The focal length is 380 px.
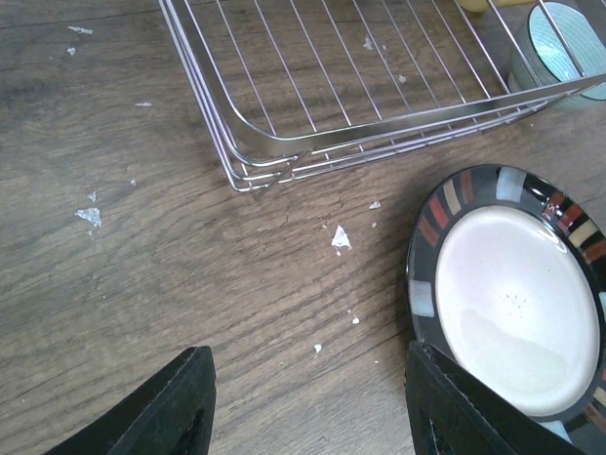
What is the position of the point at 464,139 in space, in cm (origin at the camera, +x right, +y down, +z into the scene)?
(14.9, -8.1, 34.9)

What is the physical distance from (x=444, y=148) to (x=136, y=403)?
329mm

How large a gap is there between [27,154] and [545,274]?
1.266ft

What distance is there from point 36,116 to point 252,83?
0.147 metres

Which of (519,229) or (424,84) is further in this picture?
(424,84)

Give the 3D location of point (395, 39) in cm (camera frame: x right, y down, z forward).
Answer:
(8.9, -18.0, 36.4)

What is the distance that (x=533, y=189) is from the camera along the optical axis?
320mm

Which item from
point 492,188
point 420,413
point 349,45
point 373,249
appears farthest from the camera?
point 349,45

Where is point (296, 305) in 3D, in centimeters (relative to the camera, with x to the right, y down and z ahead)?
(-0.4, 5.1, 25.2)

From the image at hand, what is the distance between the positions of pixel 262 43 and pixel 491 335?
29.0 cm

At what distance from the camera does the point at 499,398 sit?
0.063m

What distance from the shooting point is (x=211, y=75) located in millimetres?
160

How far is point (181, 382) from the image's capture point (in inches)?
2.85

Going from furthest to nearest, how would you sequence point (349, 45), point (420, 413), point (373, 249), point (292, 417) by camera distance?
point (349, 45)
point (373, 249)
point (292, 417)
point (420, 413)

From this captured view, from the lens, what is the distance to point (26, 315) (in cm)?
20.5

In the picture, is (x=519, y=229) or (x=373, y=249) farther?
(x=519, y=229)

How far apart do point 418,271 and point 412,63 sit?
8.35 inches

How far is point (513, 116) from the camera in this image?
13.37 inches

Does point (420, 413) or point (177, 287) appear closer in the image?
point (420, 413)

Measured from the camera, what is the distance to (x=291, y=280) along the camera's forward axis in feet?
0.840

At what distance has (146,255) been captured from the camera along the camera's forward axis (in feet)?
0.767

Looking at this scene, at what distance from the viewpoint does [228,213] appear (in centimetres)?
25.8

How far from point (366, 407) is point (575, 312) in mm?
199
